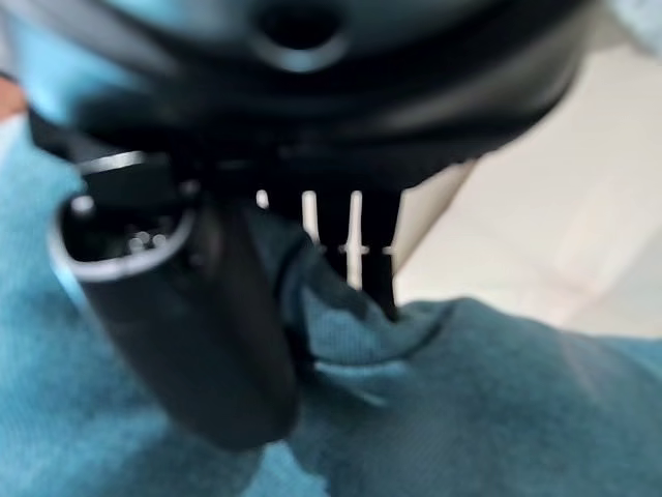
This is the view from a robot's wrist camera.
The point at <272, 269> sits 3.5 inches from the camera.
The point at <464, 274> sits 18.8 inches from the camera.
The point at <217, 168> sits 2.5 inches from the camera.
